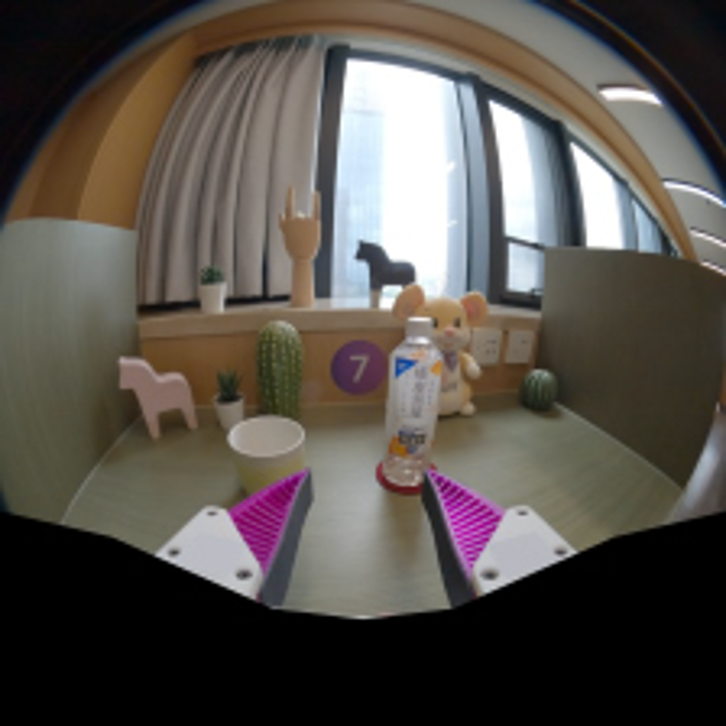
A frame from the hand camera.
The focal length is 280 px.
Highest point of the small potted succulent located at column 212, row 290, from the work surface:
11.5 inches
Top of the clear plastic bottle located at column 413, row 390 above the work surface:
8.3 inches
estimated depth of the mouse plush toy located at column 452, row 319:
19.9 inches
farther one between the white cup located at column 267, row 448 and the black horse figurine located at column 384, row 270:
the black horse figurine
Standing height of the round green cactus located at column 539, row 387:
3.3 inches
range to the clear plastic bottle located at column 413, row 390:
12.1 inches
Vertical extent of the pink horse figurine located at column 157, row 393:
5.7 inches
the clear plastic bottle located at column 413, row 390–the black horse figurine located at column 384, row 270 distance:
15.3 inches
